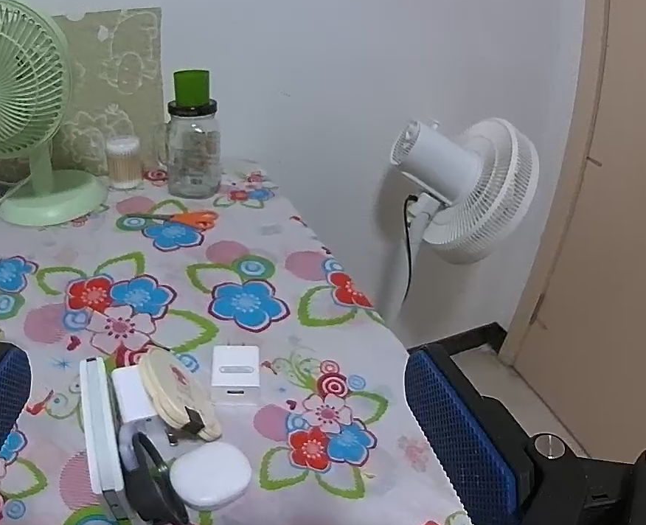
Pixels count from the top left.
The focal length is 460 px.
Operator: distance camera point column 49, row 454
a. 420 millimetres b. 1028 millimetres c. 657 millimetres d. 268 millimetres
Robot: d.
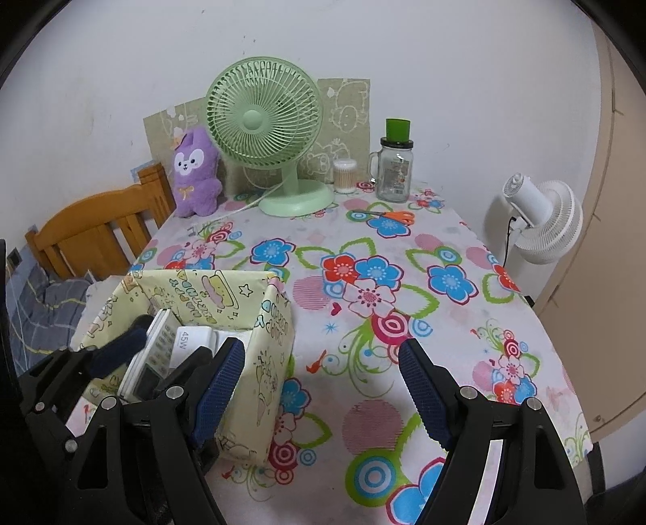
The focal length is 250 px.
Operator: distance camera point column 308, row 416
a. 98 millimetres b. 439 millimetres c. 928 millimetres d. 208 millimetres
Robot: d.
